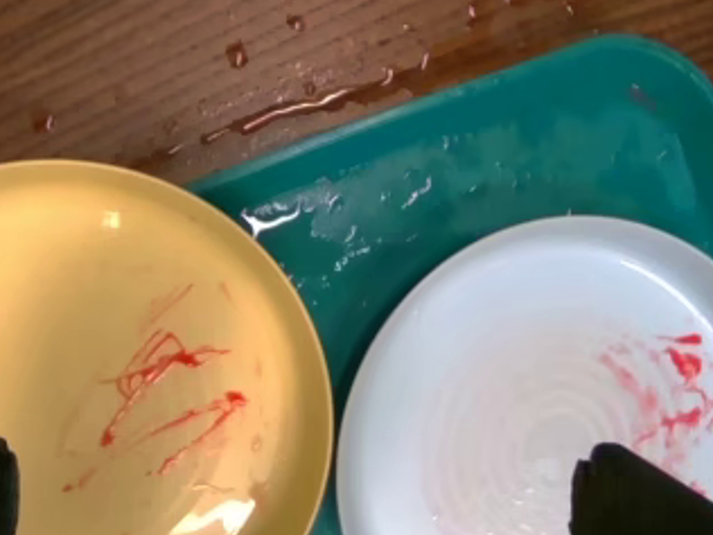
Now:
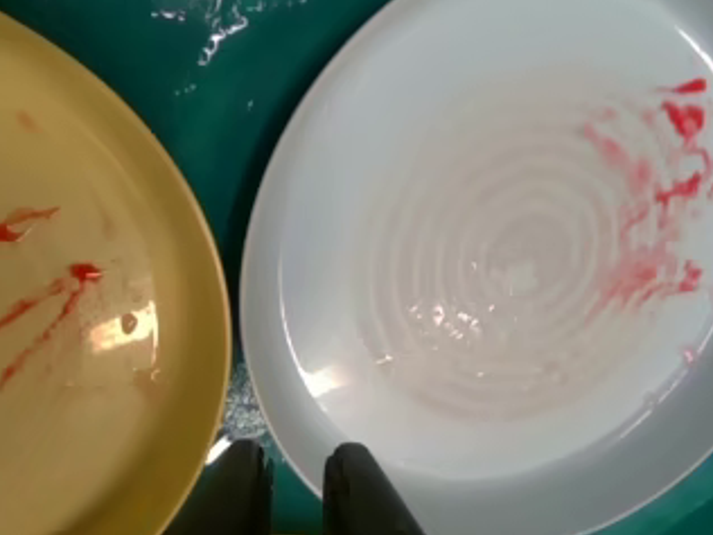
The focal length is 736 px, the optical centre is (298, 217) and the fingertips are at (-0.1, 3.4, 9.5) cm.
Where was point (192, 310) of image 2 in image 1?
[302, 442]
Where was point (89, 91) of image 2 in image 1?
[271, 275]
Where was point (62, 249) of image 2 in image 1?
[225, 379]
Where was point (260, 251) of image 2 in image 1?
[356, 411]
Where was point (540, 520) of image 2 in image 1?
out of view
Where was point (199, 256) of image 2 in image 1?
[317, 401]
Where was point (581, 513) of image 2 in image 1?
out of view
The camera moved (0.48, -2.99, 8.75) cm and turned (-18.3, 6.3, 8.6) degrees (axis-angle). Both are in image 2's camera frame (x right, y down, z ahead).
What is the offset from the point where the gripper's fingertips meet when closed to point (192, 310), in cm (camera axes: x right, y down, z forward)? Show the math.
In image 1: (302, 442)
Lens distortion: small
Without the rotation = (302, 442) rotated by (18.3, -6.3, -8.6) degrees = (237, 204)
Parallax in y = 204 - 310 = -106 px
Pixels from centre = 204 - 217 = -13 px
Depth = (focal length * move down - pixels from centre * move ahead) / parallax = (736 * (-2.99) - (-13) * 8.75) / (-106) = (-2200.64 - (-113.75)) / (-106) = -2086.89 / (-106) = 19.7 cm
Right of the camera = (x - centre x) * depth / focal length = (192 - 298) * 19.7 / 736 = -2.8 cm
Down from the camera = (y - centre y) * depth / focal length = (310 - 217) * 19.7 / 736 = 2.5 cm
From the fingertips = (right, down, depth) - fingertips = (-2.8, 2.5, 19.7) - (-0.1, 3.4, 9.5) = (-2.7, -0.9, 10.2) cm
Between the fingers? no
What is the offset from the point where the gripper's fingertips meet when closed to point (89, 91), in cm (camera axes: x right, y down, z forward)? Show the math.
In image 1: (271, 275)
Lens distortion: small
Without the rotation = (271, 275) rotated by (18.3, -6.3, -8.6) degrees = (178, 46)
Parallax in x = 178 - 89 = 89 px
Pixels from centre = 178 - 298 = -120 px
Depth = (focal length * move right - pixels from centre * move ahead) / parallax = (736 * 0.48 - (-120) * 8.75) / 89 = (353.28 - (-1050)) / 89 = 1403.28 / 89 = 15.8 cm
Right of the camera = (x - centre x) * depth / focal length = (89 - 298) * 15.8 / 736 = -4.5 cm
Down from the camera = (y - centre y) * depth / focal length = (91 - 217) * 15.8 / 736 = -2.7 cm
From the fingertips = (right, down, depth) - fingertips = (-4.5, -2.7, 15.8) - (-0.1, 3.4, 9.5) = (-4.4, -6.1, 6.3) cm
Between the fingers? no
